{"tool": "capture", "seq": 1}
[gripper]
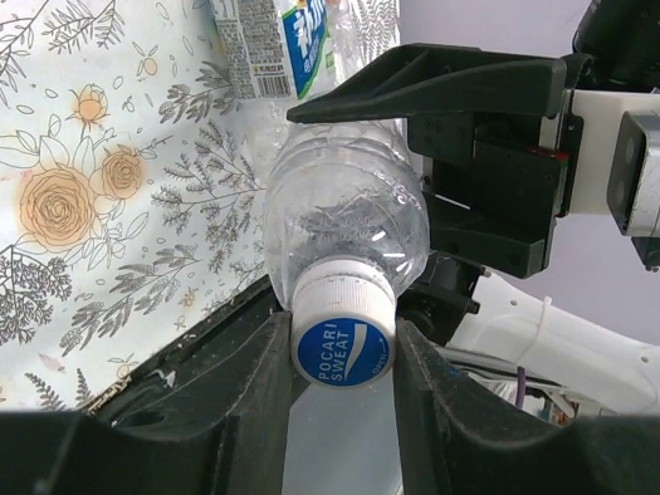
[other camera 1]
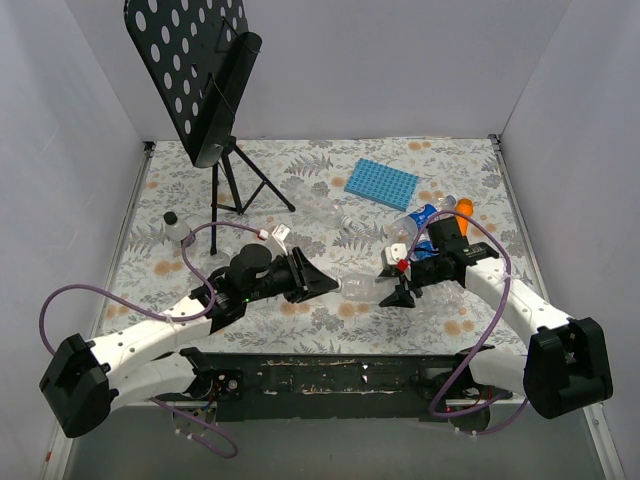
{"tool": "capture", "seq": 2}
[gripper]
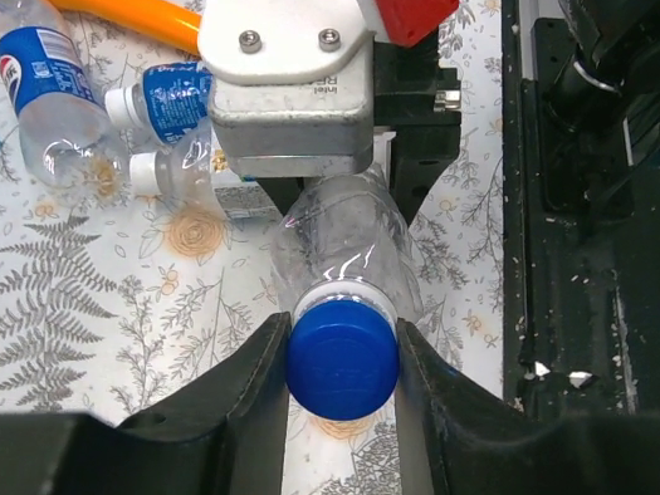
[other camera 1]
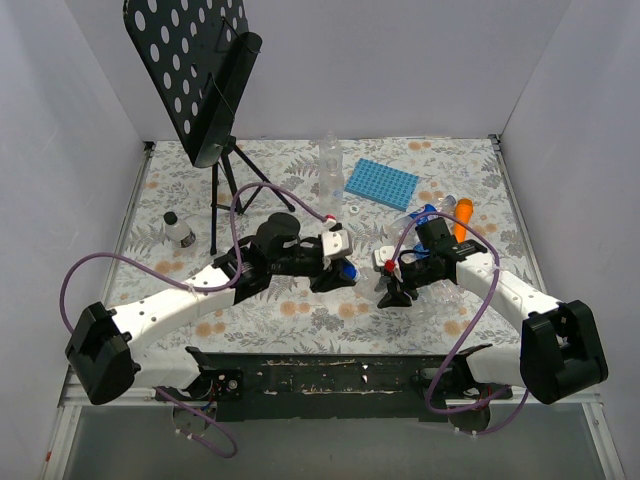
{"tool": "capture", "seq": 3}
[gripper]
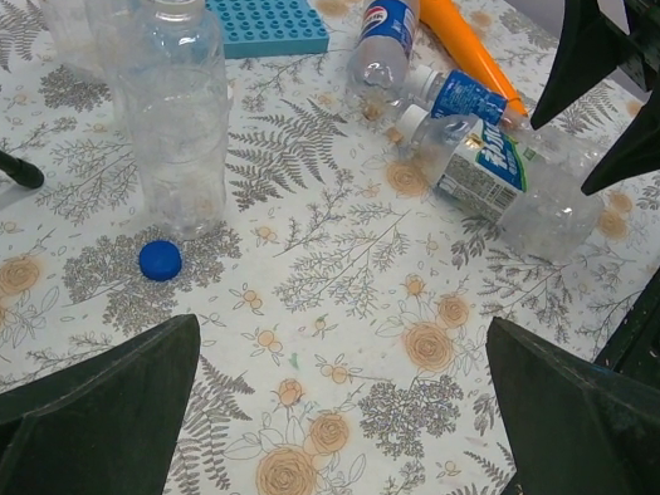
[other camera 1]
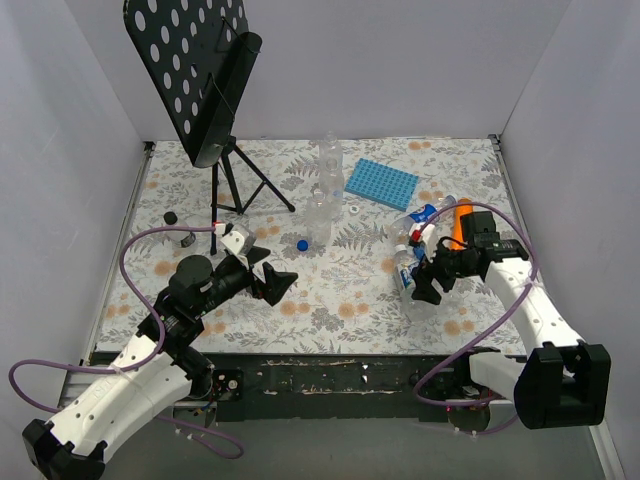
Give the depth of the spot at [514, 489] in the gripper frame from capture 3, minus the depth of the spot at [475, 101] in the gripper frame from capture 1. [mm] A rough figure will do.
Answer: 136mm
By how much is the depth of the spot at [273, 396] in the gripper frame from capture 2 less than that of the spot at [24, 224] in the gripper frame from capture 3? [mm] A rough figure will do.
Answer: 275mm
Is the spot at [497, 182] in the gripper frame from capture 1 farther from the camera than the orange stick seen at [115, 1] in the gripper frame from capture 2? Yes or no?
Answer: No
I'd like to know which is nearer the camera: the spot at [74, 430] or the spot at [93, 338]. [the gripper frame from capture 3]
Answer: The spot at [74, 430]
